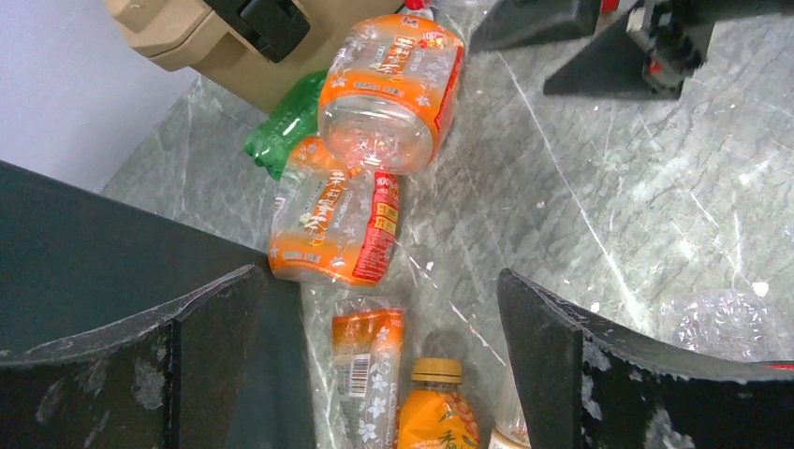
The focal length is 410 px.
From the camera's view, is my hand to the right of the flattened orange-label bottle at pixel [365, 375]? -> yes
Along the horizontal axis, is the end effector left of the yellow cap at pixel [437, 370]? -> yes
